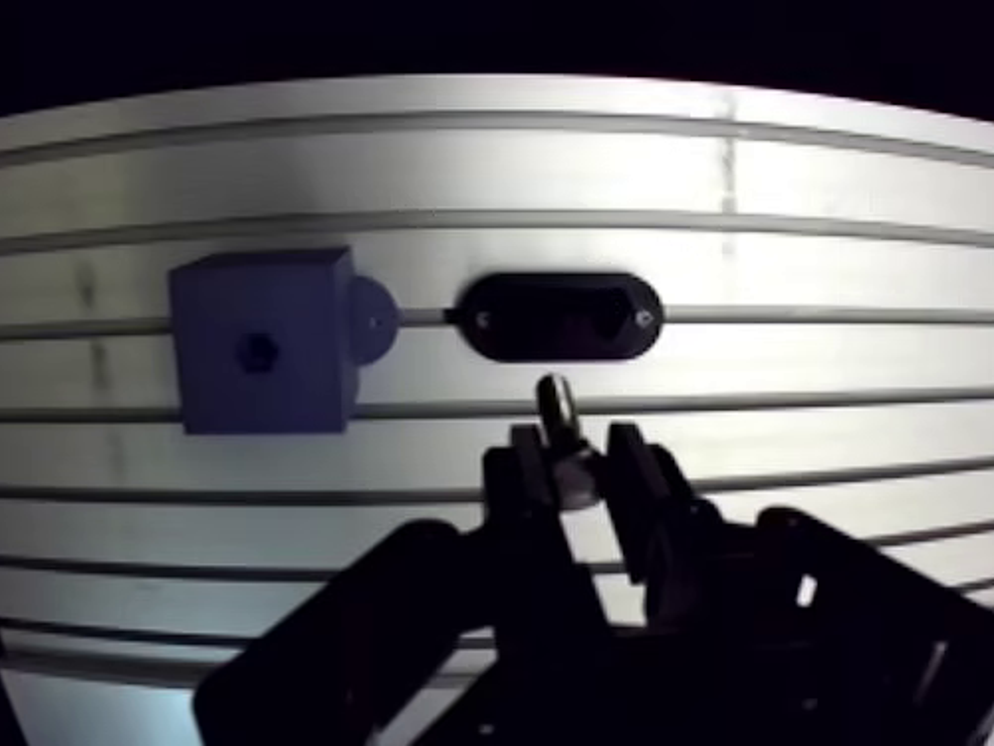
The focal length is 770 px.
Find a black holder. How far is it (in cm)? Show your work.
Location: (562, 318)
Edges: (447, 317), (665, 317)
Size in pixels = 665 − 447 = 218 px
Actual size ≈ 11.2 cm
Depth = focal length × actual size / size in pixels = 770 × 11.2 / 218 = 39.6 cm
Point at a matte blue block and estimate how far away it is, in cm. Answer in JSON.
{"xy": [262, 342], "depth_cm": 32.7}
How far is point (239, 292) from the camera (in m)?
0.315
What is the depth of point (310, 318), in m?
0.317
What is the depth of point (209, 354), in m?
0.322
